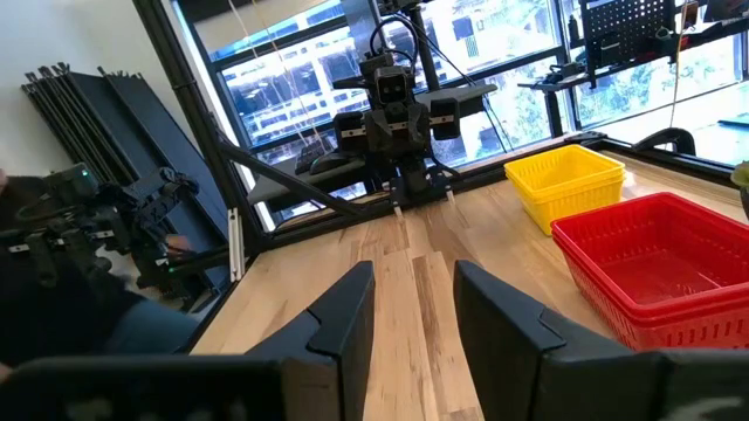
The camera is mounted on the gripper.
| gripper advance to level with the red basket at <657, 252> (mm) | 255 |
| L/R offset to the red basket at <657, 252> (mm) | 277 right |
